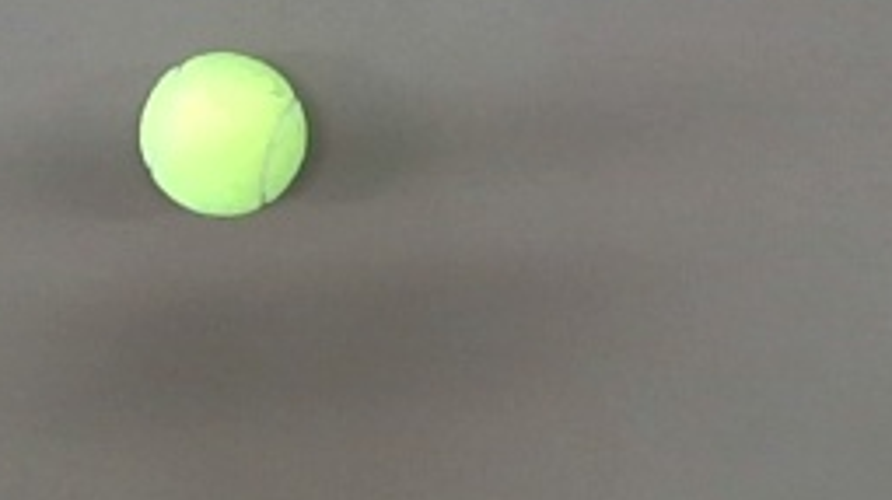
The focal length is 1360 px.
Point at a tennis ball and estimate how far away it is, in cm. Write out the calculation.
Position in the image: (222, 127)
Opposite edges: (141, 134), (306, 134)
Apparent size = 306 - 141 = 165 px
True size: about 6.5 cm
Distance from the camera = focal length * true size / apparent size = 1360 * 6.5 / 165 = 53.6 cm
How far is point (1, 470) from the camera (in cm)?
60.2
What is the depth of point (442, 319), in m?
0.59
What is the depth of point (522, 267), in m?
0.59
